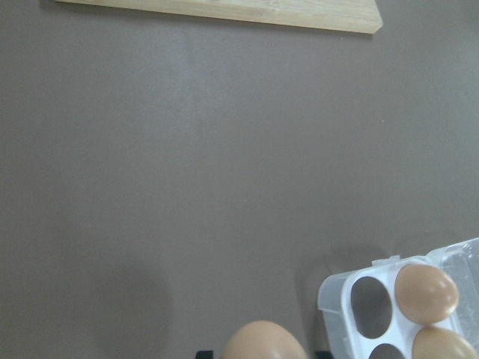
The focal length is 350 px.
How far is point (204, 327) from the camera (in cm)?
22.8
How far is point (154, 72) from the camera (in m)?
0.27
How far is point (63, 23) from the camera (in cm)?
25.0
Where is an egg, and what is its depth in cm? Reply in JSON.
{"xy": [426, 292], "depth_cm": 24.5}
